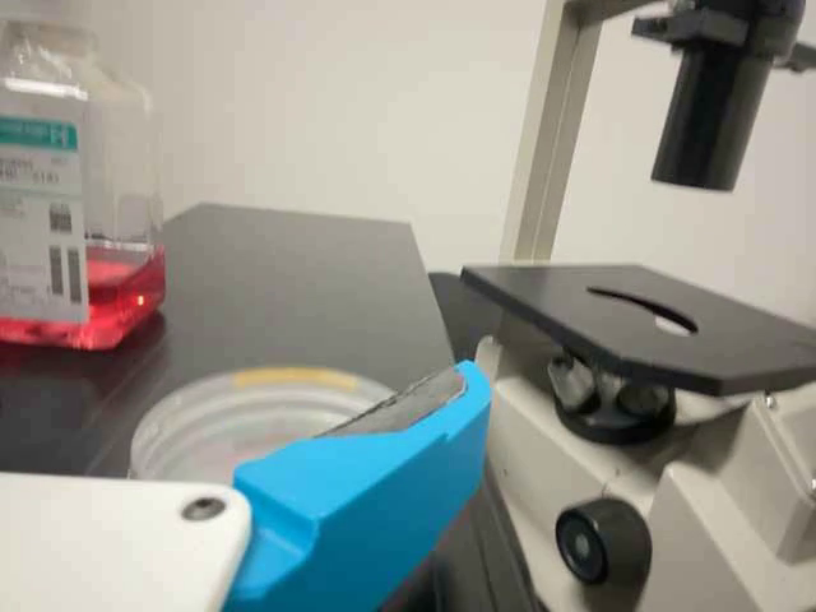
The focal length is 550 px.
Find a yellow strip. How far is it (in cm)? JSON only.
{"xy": [264, 375], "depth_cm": 21.8}
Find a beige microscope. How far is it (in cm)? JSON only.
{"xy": [653, 439], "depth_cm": 35.1}
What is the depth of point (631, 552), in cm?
29.3
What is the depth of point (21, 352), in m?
0.264
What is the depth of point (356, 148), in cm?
103.1
